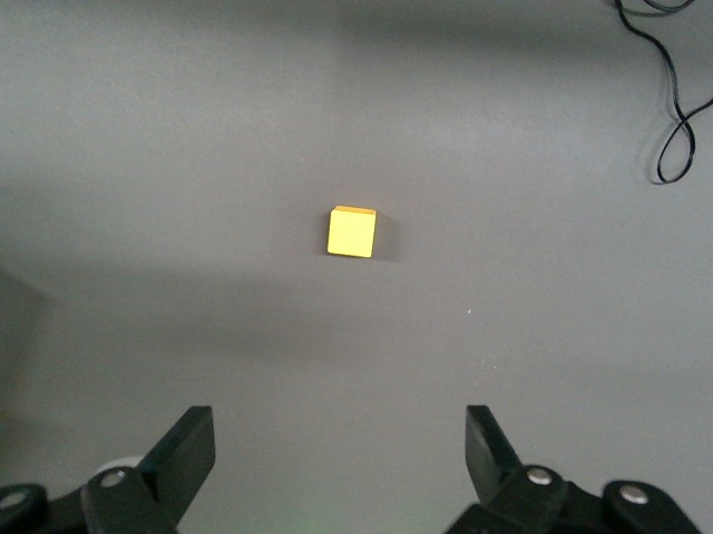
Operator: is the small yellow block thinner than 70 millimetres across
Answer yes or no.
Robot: yes
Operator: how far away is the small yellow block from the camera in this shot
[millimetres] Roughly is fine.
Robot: 491 millimetres
